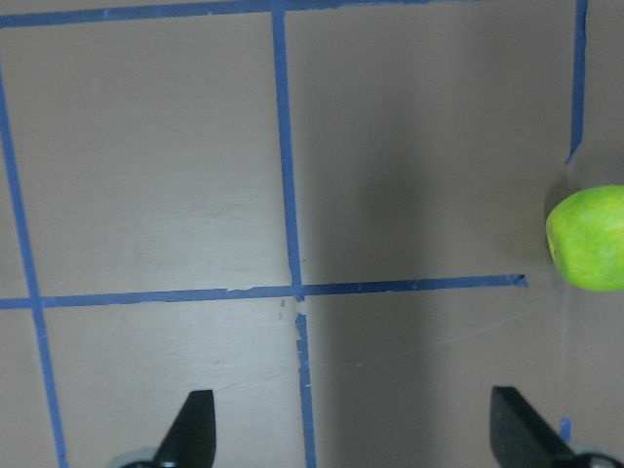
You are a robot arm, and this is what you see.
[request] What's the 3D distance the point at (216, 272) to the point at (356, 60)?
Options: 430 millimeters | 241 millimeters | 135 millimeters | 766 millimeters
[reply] 241 millimeters
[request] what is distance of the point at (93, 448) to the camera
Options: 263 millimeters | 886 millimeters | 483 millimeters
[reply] 483 millimeters
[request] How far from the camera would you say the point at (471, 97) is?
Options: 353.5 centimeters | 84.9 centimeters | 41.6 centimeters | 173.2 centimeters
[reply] 41.6 centimeters
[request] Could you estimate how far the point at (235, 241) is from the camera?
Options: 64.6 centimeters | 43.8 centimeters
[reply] 43.8 centimeters
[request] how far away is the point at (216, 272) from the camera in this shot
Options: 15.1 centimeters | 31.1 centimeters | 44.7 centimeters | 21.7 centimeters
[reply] 44.7 centimeters
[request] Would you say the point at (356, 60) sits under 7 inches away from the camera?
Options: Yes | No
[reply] No
